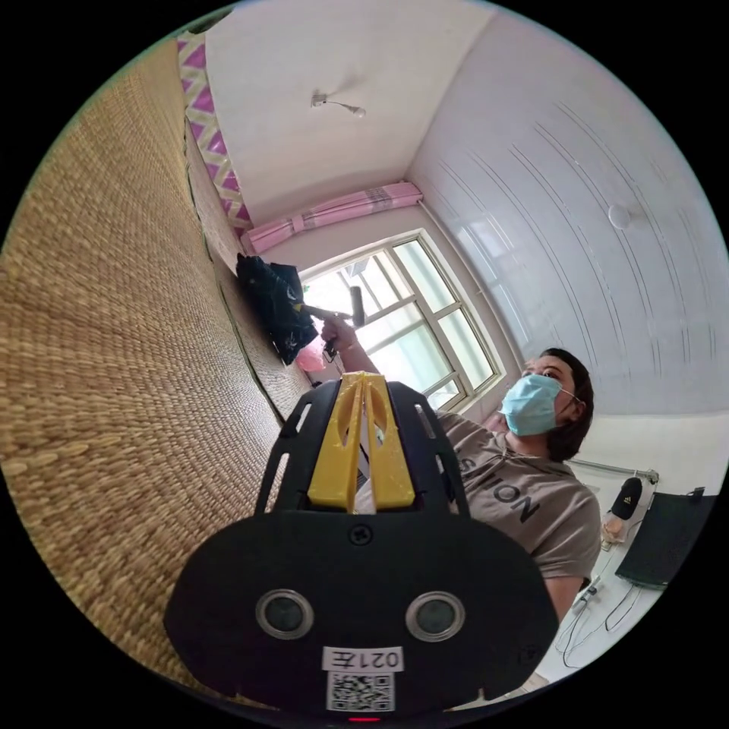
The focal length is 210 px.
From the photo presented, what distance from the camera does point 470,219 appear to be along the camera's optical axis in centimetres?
257.8

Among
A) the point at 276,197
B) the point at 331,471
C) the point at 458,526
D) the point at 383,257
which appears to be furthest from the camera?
the point at 383,257

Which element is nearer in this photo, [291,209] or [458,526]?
[458,526]

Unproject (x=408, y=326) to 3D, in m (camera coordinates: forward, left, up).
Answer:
(3.103, -0.622, 0.670)

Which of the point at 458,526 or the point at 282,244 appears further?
the point at 282,244

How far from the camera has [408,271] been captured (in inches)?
122.60

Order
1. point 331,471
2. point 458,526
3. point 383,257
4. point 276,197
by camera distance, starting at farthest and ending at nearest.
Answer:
point 383,257
point 276,197
point 331,471
point 458,526

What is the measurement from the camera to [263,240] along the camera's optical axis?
2386 millimetres

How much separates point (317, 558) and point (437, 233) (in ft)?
13.573

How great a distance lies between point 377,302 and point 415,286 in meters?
0.669

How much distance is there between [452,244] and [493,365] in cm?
222.7

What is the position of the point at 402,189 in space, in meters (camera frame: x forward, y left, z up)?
(2.838, -0.622, 3.109)

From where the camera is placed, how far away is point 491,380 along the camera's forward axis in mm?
3327

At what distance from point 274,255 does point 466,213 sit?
9.713 feet

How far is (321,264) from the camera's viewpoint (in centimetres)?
274.1

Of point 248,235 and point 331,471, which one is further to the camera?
point 248,235

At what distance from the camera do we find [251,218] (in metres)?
2.268

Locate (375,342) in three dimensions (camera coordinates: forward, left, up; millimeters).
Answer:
(3008, -129, 412)

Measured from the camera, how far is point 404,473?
0.070m

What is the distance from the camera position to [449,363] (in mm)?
3173

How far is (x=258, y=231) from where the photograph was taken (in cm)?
232.2

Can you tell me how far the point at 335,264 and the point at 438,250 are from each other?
1.761 m

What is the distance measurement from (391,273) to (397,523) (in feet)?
11.428
